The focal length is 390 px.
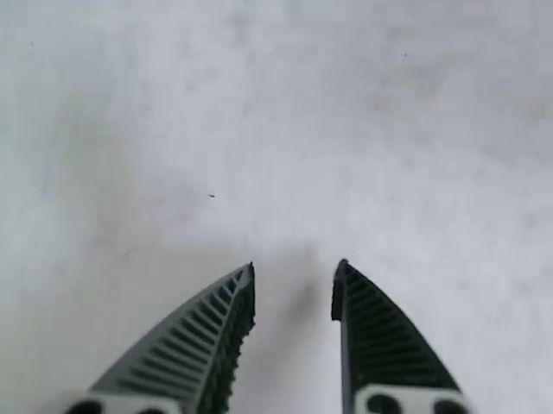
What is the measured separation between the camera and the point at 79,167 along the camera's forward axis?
0.159 meters

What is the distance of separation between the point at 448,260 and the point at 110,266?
123mm

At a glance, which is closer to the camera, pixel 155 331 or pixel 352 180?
pixel 155 331

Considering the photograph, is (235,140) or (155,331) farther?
(235,140)

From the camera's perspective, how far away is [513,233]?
0.128 meters

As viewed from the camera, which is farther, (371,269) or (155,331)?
(371,269)

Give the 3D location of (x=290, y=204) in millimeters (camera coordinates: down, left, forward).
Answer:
(-1, -5, 142)

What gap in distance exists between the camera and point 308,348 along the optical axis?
13.2 cm

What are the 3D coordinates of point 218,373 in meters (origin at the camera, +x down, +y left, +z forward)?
(0.037, 0.013, 0.088)

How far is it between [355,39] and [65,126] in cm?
12.2

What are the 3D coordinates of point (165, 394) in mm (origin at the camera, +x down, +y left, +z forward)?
(37, 22, 77)

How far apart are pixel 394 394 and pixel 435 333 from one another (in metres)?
0.062

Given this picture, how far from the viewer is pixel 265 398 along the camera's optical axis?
0.133 meters

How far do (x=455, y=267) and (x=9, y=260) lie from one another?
0.556ft

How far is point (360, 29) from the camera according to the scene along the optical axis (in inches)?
5.80

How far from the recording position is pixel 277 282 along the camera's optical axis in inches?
5.45

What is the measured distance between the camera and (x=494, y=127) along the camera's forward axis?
0.439ft

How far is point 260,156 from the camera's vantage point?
0.147 metres

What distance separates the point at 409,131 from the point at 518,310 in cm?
6.8

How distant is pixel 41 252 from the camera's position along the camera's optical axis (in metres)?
0.156

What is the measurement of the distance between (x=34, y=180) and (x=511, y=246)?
0.180 m
